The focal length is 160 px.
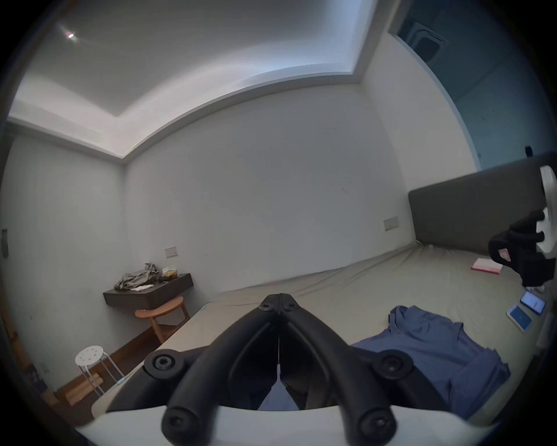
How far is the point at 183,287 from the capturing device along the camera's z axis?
4.300 feet

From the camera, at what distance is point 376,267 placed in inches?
43.09

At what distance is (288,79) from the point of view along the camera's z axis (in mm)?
1247

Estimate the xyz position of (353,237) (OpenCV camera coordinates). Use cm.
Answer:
(65.2, 11.9, 135.1)

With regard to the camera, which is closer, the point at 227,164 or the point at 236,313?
the point at 236,313

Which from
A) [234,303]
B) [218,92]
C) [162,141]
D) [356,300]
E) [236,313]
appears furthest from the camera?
[162,141]

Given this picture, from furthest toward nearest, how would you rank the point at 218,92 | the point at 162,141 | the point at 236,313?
the point at 162,141 > the point at 218,92 > the point at 236,313

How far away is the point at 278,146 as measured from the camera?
4.610ft

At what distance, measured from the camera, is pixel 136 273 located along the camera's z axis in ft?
4.13

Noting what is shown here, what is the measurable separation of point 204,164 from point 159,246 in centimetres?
103.0

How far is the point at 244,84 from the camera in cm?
132.3

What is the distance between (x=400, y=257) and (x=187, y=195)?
6.608 ft

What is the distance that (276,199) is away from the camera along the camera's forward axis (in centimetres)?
140.8

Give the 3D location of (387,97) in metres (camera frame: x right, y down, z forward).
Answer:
(1.047, -1.224, 1.047)

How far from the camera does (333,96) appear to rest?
135.4 cm

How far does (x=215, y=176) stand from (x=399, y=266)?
1724 millimetres

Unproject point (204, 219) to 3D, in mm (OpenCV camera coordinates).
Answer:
(-710, -36, 1466)

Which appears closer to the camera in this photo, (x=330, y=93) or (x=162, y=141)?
(x=330, y=93)

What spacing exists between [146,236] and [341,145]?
2.32 m

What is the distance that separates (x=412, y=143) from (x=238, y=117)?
5.509 feet

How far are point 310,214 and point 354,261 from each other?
1.923 feet

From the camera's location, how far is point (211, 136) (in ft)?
4.80

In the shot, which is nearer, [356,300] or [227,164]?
[356,300]
